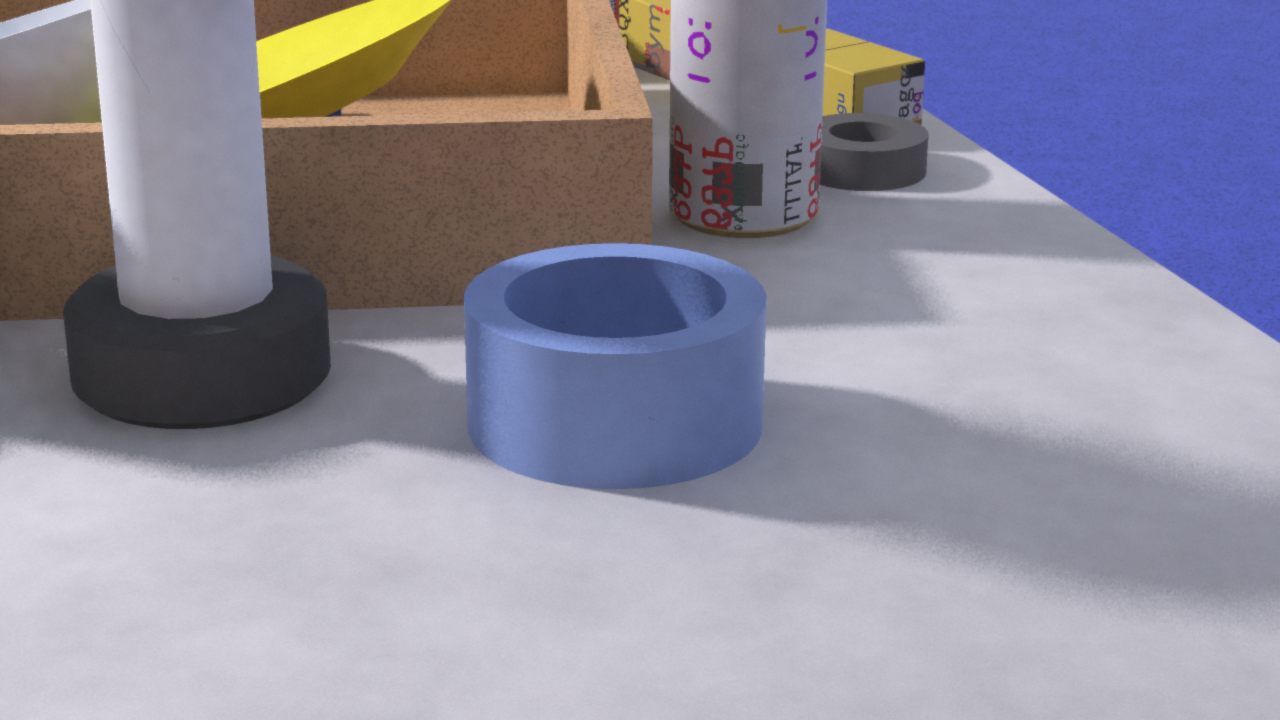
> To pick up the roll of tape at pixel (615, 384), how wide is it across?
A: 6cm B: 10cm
B
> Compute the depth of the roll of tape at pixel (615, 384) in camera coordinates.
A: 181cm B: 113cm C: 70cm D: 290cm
C
